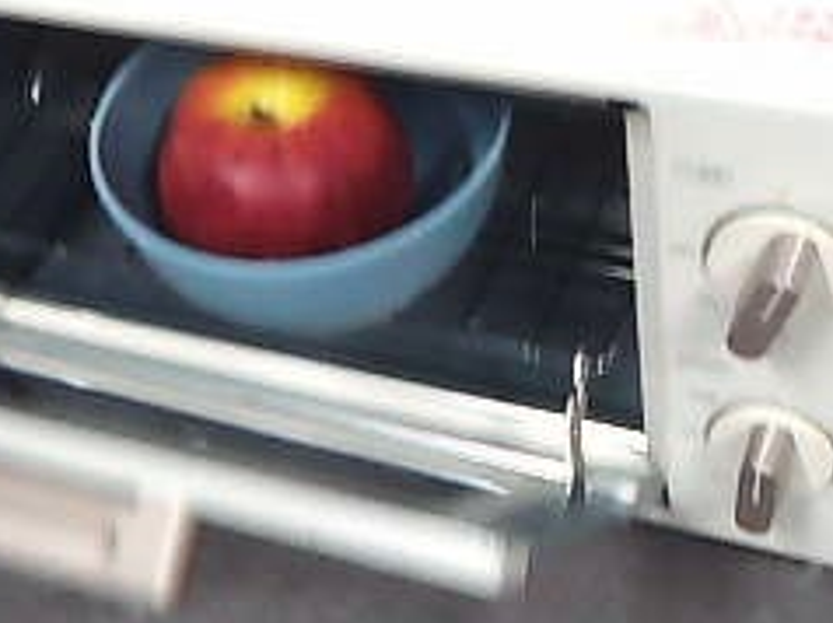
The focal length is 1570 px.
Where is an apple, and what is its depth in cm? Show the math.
Location: (288, 159)
Edges: (159, 157), (411, 157)
Size in the image = 411 − 159 = 252 px
Physical size ≈ 7.5 cm
Distance = focal length × physical size / size in the image = 1570 × 7.5 / 252 = 46.7 cm
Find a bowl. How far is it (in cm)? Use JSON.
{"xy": [351, 288], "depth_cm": 46.3}
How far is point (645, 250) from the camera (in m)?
0.398
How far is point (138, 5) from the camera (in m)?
0.404
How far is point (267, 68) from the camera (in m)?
0.452
